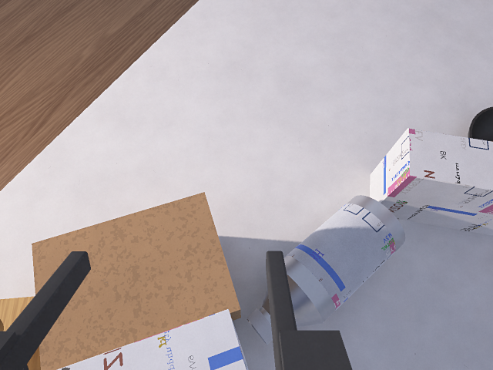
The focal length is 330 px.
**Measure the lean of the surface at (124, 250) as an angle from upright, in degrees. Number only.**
90

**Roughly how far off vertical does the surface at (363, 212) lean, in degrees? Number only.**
64

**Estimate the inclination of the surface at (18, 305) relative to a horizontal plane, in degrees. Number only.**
0

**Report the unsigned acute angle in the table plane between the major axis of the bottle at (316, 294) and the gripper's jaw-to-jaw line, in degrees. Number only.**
40

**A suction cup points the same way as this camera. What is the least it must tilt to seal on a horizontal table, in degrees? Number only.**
24

